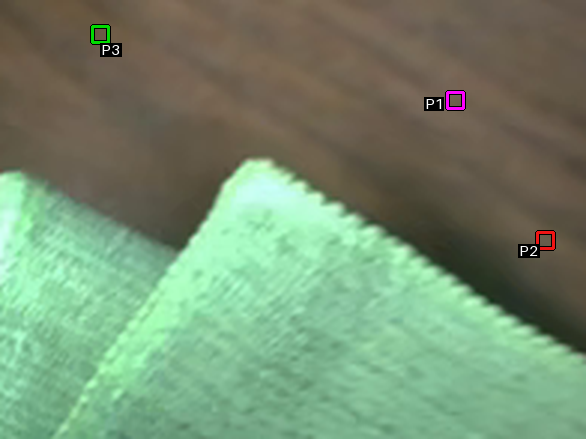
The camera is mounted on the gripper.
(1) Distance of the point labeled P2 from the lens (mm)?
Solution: approx. 224 millimetres
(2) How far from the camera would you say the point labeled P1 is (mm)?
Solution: approx. 235 millimetres
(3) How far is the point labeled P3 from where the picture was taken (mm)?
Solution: approx. 233 millimetres
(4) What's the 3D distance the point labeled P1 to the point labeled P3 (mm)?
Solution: approx. 83 millimetres
